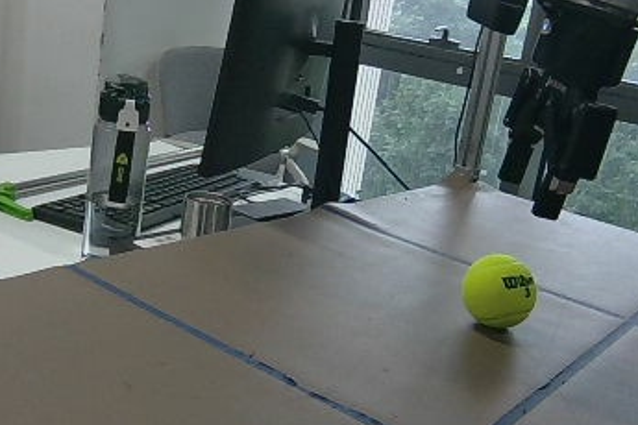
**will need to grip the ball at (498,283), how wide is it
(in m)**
0.067 m.

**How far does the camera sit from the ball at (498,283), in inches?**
30.3 in.

